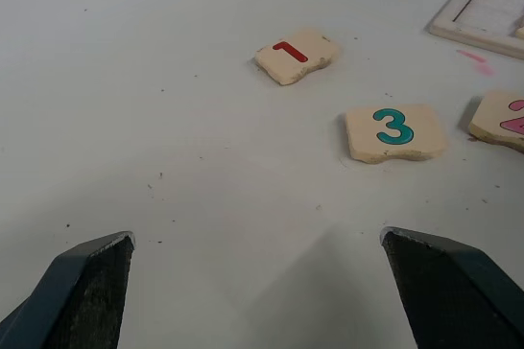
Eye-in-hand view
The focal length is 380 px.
Would a finger opening of 59 mm be too small for the tile? (Y/N)

N

Tell me whether the pale wooden puzzle board @ (483, 16) is left or right of the tile in the image.

right

If the robot picked up the pale wooden puzzle board @ (483, 16) and carried it over to the tile, would it move up or down in the image?

down

